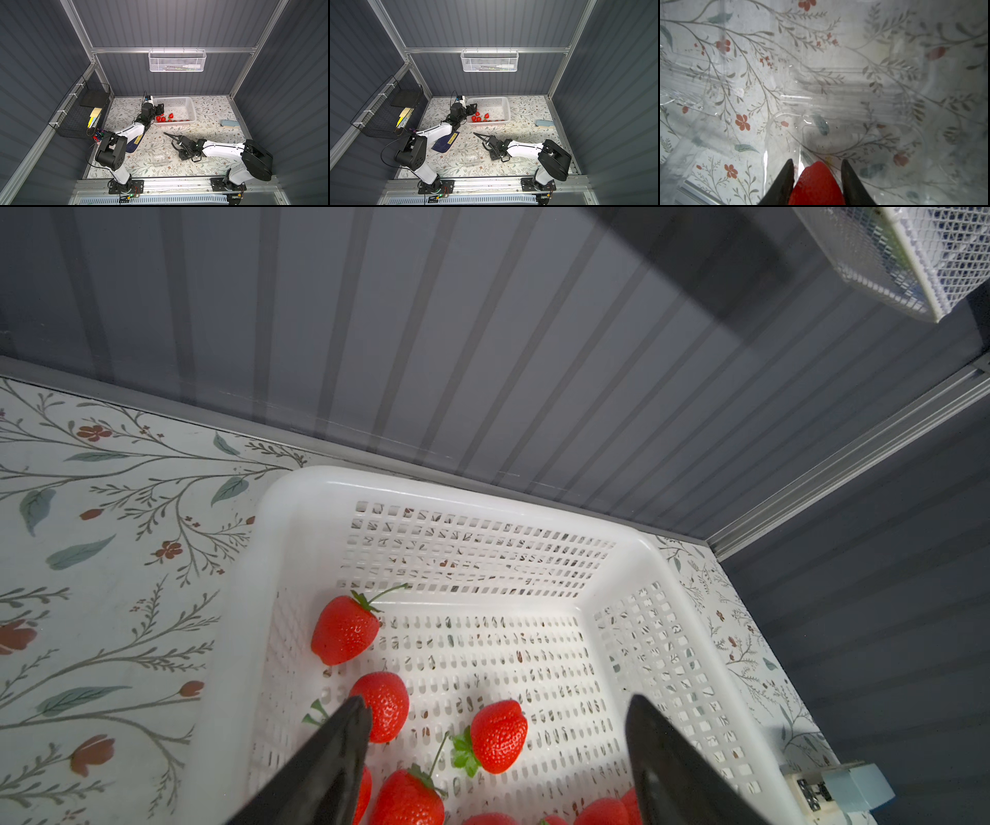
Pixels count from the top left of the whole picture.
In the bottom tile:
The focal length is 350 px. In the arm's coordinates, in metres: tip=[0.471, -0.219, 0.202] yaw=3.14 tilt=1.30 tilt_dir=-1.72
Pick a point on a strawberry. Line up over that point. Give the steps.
Strawberry: at (498, 736)
Going straight down, the gripper lands at: (352, 809)
Error right in the picture ≈ 0.080 m
Error up in the picture ≈ 0.038 m
Picture right, in the arm's axes = (cos(yaw), sin(yaw)) = (cos(3.14), sin(3.14)) = (-1.000, 0.002)
Picture up, in the arm's axes = (-sin(yaw), cos(yaw)) = (-0.002, -1.000)
Move = error right × picture right + error up × picture up = 0.080 × (-1.000, 0.002) + 0.038 × (-0.002, -1.000) = (-0.080, -0.038) m
Target = tip + move = (0.471, -0.219) + (-0.080, -0.038) = (0.391, -0.257) m
Distance to move = √((-0.080)² + (-0.038)²) = 0.089 m
Lined up before moving (within 0.02 m)? 0.089 ≥ 0.02, so no
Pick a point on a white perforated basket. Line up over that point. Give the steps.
White perforated basket: at (299, 527)
Going straight down, the gripper lands at: (352, 809)
Error right in the picture ≈ -0.079 m
Error up in the picture ≈ 0.105 m
Picture right, in the arm's axes = (cos(yaw), sin(yaw)) = (cos(3.14), sin(3.14)) = (-1.000, 0.002)
Picture up, in the arm's axes = (-sin(yaw), cos(yaw)) = (-0.002, -1.000)
Move = error right × picture right + error up × picture up = -0.079 × (-1.000, 0.002) + 0.105 × (-0.002, -1.000) = (0.079, -0.105) m
Target = tip + move = (0.471, -0.219) + (0.079, -0.105) = (0.550, -0.324) m
Distance to move = √(0.079² + (-0.105)²) = 0.131 m
Lined up before moving (within 0.02 m)? 0.131 ≥ 0.02, so no
